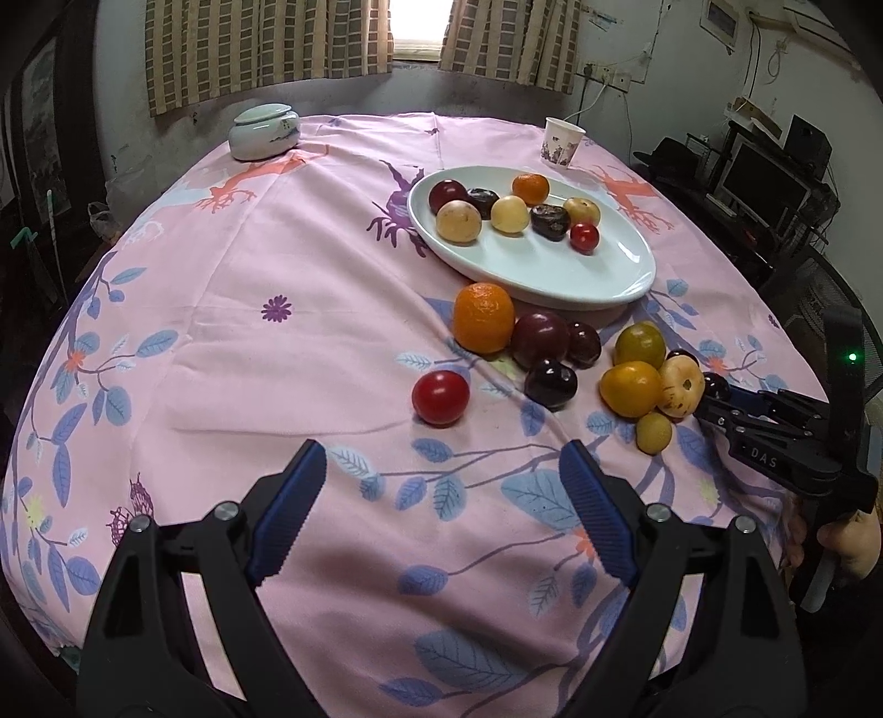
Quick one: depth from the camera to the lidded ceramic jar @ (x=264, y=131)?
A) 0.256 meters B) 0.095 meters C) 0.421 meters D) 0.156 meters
C
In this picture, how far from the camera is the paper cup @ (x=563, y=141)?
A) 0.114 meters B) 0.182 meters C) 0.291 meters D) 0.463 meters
D
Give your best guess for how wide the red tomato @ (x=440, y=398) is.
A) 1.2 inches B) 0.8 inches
A
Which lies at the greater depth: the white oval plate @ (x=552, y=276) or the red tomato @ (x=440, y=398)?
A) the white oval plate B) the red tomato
A
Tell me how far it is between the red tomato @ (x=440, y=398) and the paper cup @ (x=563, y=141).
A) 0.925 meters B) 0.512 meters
B
